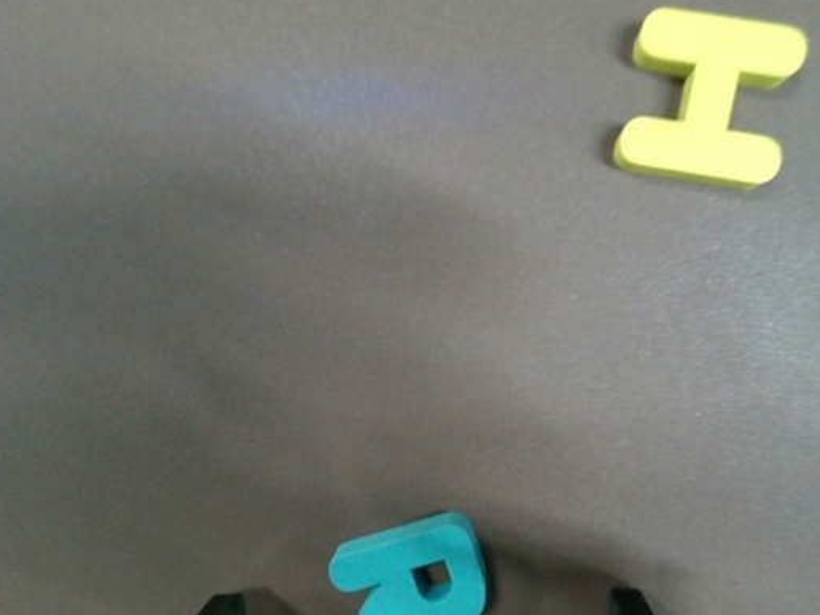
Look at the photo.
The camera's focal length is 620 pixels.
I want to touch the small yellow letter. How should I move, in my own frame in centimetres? right: 5.9, then up: 12.7, then back: 3.1
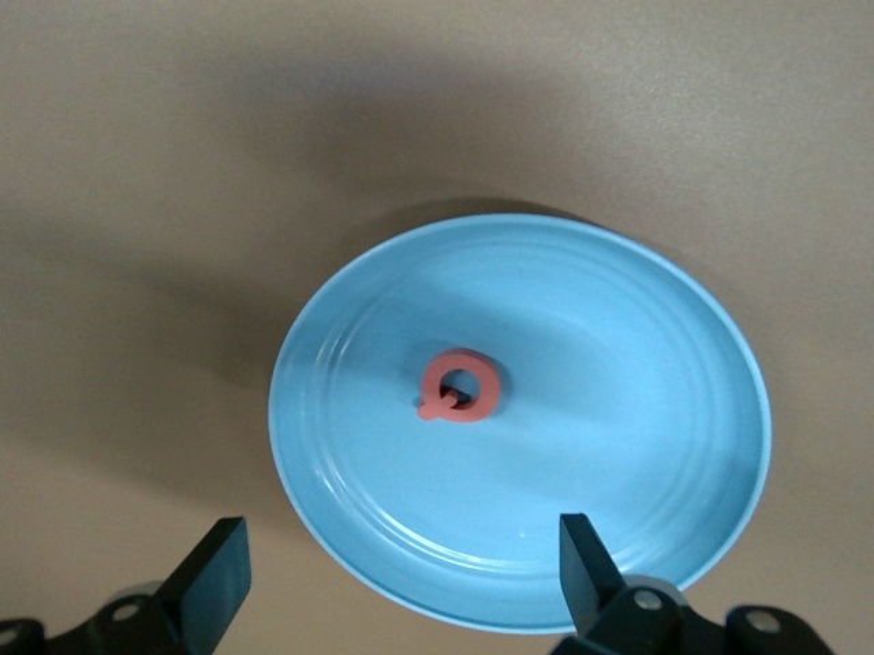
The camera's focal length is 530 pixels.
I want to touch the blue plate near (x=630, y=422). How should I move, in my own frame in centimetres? right: 9.0, then up: 1.5, then forward: 5.6
